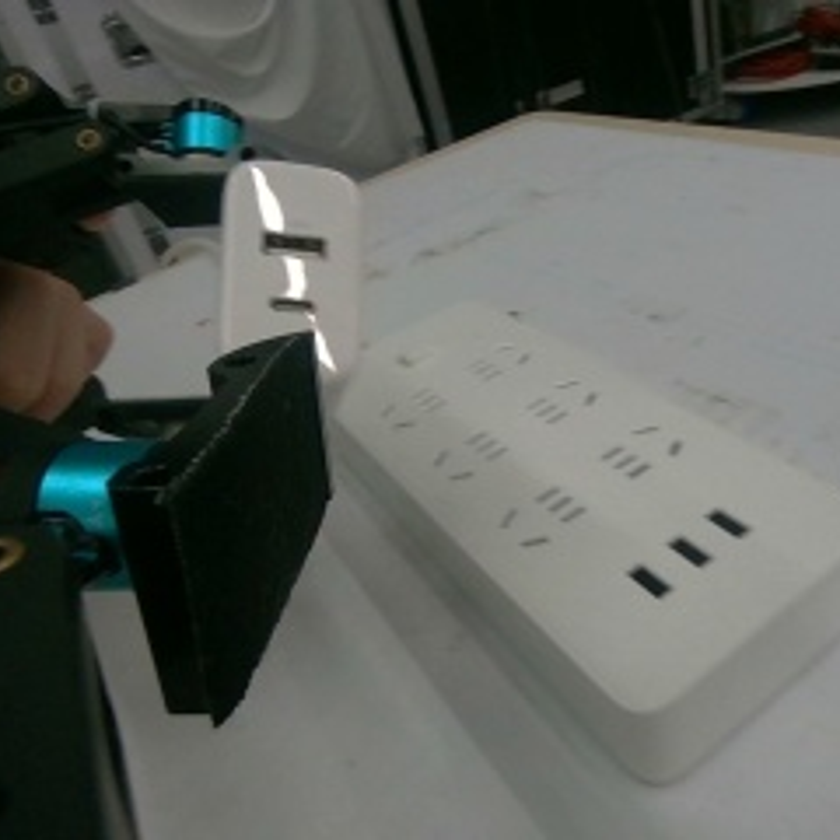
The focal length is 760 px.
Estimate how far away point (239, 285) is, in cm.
14.9
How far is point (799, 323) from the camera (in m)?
0.329
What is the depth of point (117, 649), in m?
0.252
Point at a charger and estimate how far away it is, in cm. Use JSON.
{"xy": [295, 278], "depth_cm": 15.0}
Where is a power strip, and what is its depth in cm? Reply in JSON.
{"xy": [579, 509], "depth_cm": 21.9}
